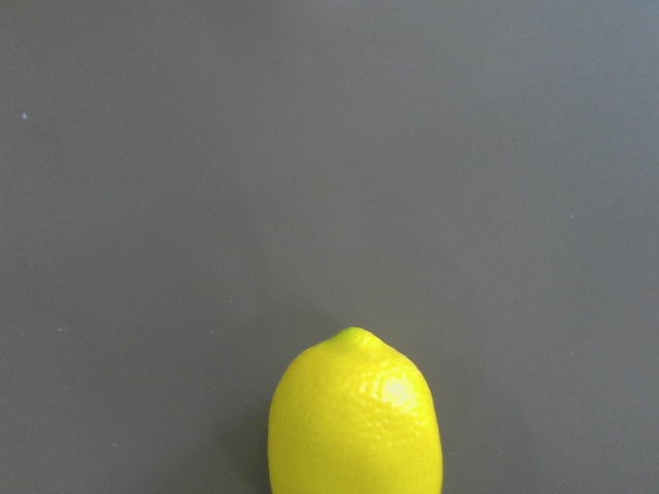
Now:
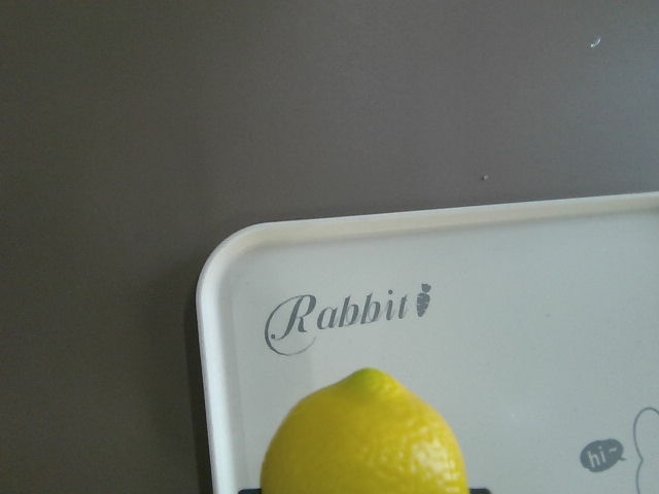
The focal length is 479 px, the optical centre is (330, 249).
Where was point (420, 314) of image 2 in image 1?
out of view
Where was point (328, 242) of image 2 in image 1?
out of view
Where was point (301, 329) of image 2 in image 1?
out of view
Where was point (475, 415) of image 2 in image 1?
out of view
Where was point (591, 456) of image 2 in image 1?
out of view
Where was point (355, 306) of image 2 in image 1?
out of view
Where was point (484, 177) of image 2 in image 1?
out of view
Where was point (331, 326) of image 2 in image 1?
out of view
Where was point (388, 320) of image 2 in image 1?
out of view
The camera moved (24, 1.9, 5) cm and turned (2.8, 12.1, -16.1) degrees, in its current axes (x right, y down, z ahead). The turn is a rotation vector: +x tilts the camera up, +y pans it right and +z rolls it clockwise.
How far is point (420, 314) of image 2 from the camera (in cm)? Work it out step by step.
Same point in image 1: out of view, so can't triangulate
Depth by eye ~ 24.9 cm
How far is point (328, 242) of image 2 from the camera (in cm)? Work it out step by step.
Same point in image 1: out of view, so can't triangulate
Depth by eye ~ 24.2 cm
